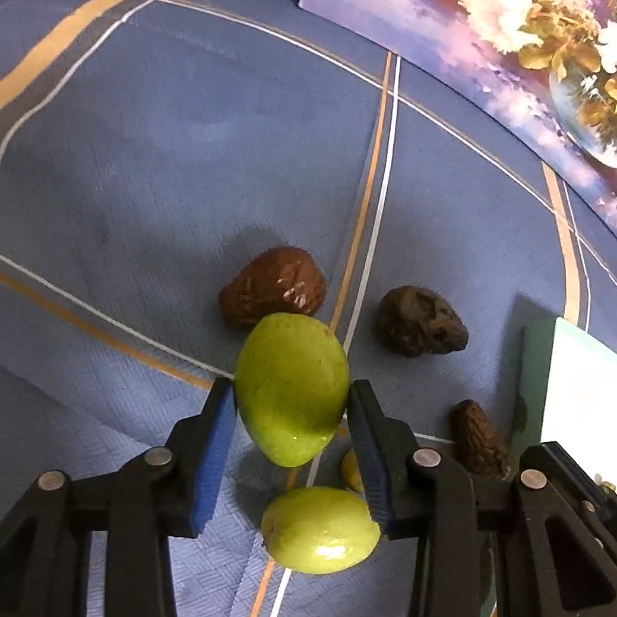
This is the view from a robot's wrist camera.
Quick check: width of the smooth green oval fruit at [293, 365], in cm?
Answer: 3 cm.
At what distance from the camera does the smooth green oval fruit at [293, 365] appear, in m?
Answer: 0.10 m.
